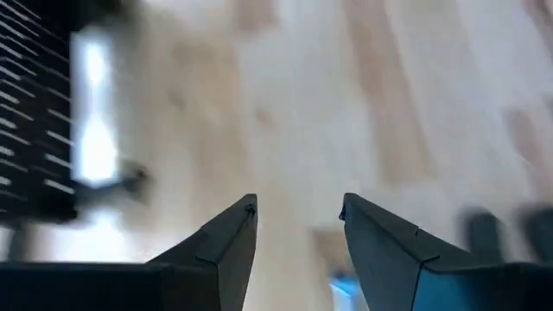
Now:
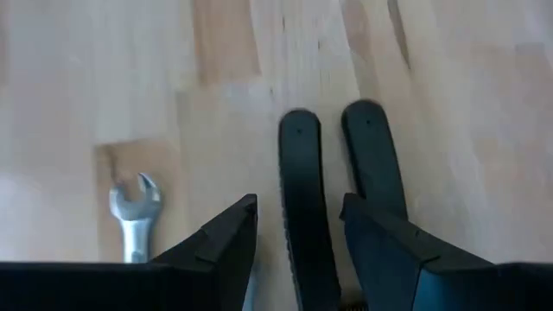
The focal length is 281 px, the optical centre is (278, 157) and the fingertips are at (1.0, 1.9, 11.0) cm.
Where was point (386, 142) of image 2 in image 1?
out of view
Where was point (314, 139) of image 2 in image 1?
[491, 231]
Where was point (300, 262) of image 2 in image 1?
out of view
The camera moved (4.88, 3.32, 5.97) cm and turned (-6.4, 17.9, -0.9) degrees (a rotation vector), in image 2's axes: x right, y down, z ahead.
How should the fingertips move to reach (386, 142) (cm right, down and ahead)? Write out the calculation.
In image 1: out of view, so can't triangulate
Estimated depth ≈ 11.8 cm
Right of the camera = (x − centre x) × depth / focal length = (386 − 278) × 11.8 / 281 = 4.5 cm
Down from the camera = (y − centre y) × depth / focal length = (142 − 157) × 11.8 / 281 = -0.6 cm
From the fingertips = (right, down, depth) − fingertips = (4.5, -0.6, 11.8) − (1.0, 1.9, 11.0) = (3.5, -2.5, 0.8) cm
Between the fingers? no
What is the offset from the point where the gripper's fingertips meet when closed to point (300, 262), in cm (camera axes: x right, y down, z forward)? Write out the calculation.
In image 1: out of view, so can't triangulate
Estimated depth ≈ 11.4 cm
Right of the camera = (x − centre x) × depth / focal length = (300 − 278) × 11.4 / 281 = 0.9 cm
Down from the camera = (y − centre y) × depth / focal length = (262 − 157) × 11.4 / 281 = 4.3 cm
From the fingertips = (right, down, depth) − fingertips = (0.9, 4.3, 11.4) − (1.0, 1.9, 11.0) = (-0.1, 2.4, 0.4) cm
Between the fingers? no
